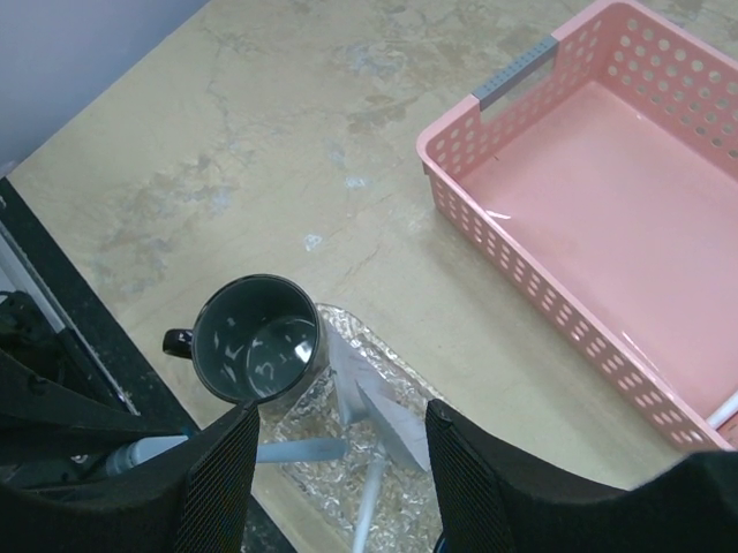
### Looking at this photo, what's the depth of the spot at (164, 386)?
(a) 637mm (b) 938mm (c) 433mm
(c) 433mm

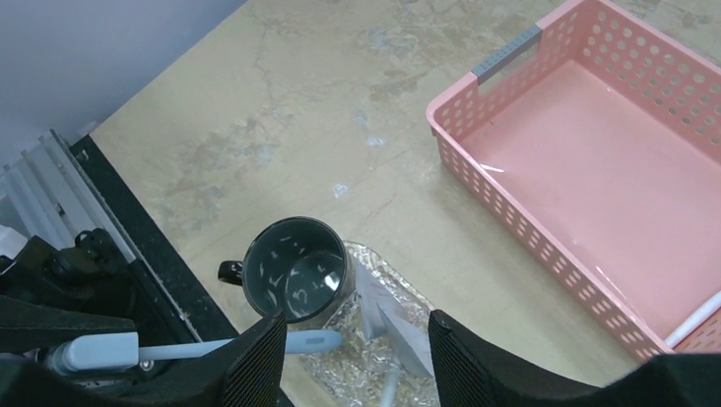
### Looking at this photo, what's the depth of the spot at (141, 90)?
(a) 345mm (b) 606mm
(b) 606mm

